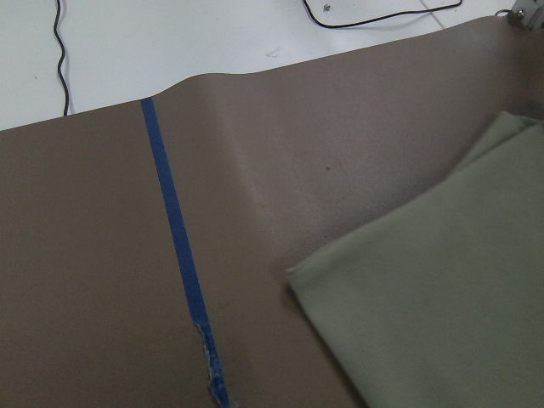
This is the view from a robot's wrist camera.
### Give me the range from the camera to the spot at (285,384). [inches] No need to be exact.
9 inches

### Give me the range from the camera to the spot at (473,168). [inches] No need to be exact.
12 inches

### Give me the range from the camera to the spot at (72,297). [inches] No need to be exact.
10 inches

### Give me the range from the camera to the spot at (121,128). [inches] No need to be exact.
13 inches

### Give me the range from the camera to the spot at (242,49). [inches] No need to be exact.
21 inches

